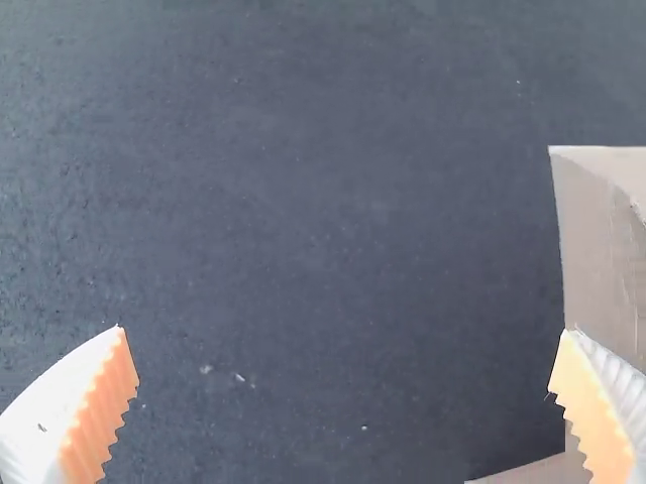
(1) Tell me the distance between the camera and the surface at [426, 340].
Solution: Approximately 27.0 centimetres.
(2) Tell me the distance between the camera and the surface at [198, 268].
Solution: Approximately 26.4 centimetres.
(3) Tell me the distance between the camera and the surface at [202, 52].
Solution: Approximately 30.6 centimetres.
